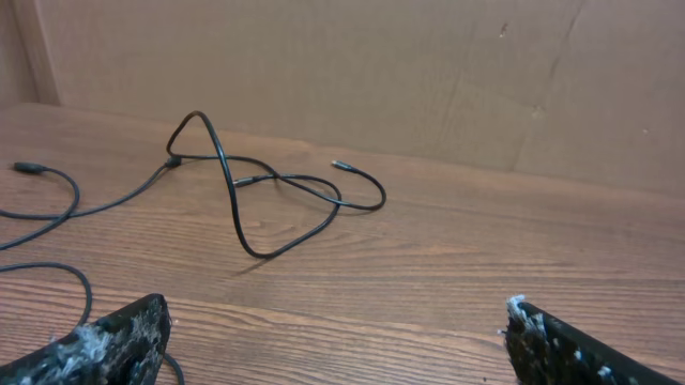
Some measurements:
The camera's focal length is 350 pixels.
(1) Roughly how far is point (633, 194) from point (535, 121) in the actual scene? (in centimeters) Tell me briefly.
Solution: 22.8cm or so.
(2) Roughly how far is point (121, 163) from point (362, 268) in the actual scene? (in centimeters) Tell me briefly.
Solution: 36.2cm or so.
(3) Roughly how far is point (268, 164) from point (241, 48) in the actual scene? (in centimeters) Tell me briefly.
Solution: 19.3cm or so.
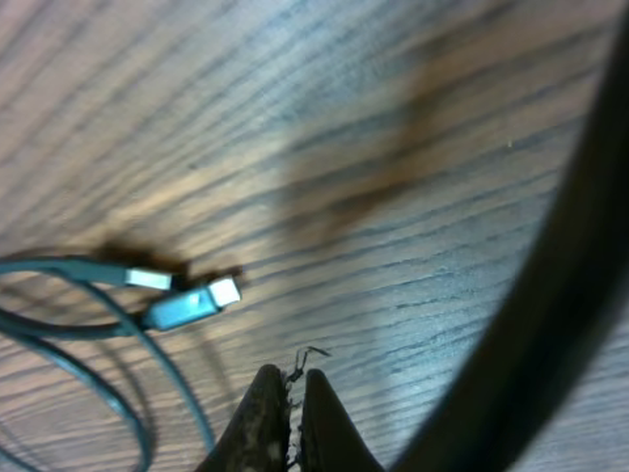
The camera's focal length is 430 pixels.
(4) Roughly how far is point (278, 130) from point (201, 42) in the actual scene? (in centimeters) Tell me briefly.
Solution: 2.8cm or so.
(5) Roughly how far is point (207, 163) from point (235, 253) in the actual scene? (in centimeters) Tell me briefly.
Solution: 2.8cm or so.
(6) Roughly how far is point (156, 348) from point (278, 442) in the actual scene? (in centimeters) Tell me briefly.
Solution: 9.6cm or so.
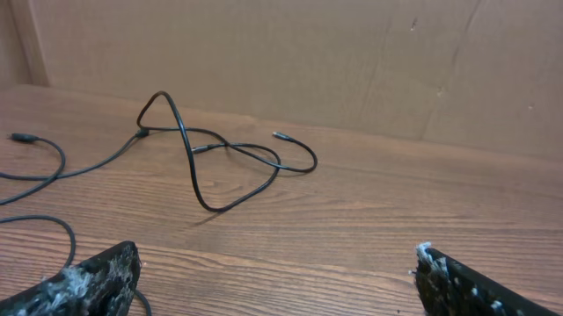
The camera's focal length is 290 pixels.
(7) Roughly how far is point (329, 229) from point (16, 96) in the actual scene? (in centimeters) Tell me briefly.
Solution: 64.6cm or so.
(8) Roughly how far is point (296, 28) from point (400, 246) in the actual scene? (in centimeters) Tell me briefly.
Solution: 41.6cm or so.
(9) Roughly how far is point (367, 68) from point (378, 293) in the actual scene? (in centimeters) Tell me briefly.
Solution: 42.9cm or so.
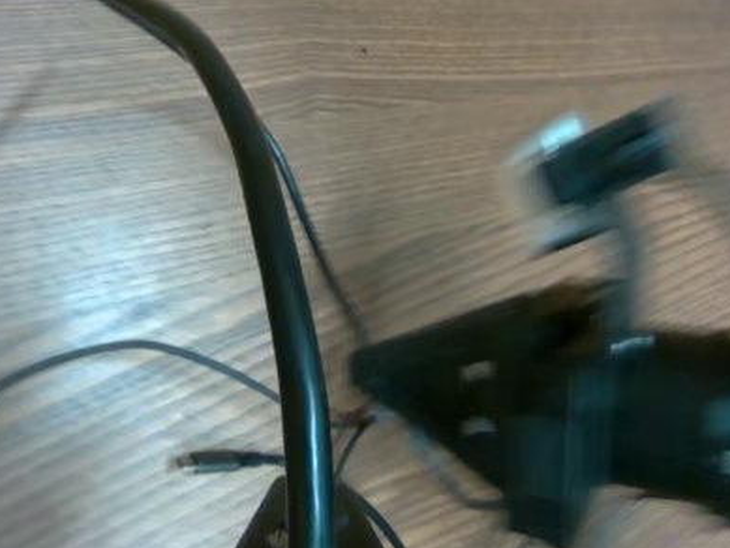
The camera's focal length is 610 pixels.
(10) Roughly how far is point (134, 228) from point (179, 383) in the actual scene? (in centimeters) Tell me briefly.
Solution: 7.6cm or so.
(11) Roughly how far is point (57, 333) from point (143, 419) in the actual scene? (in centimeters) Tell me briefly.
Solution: 5.4cm or so.
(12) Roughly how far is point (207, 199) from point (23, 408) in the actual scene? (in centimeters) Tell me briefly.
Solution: 12.7cm or so.
